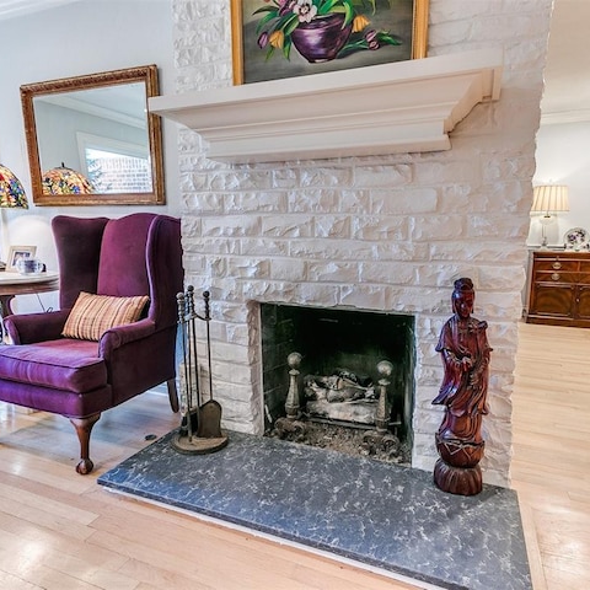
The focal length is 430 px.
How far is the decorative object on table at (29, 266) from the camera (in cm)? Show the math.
Edge pixels: (16, 266), (46, 266)
True size ≈ 17.9 cm
Apparent size = 46 - 16 = 30 px
Depth = focal length × true size / apparent size = 430 × 17.9 / 30 = 256.6 cm
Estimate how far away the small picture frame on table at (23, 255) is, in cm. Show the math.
Edge pixels: (8, 257), (36, 257)
True size ≈ 19.1 cm
Apparent size = 36 - 8 = 28 px
Depth = focal length × true size / apparent size = 430 × 19.1 / 28 = 293.3 cm
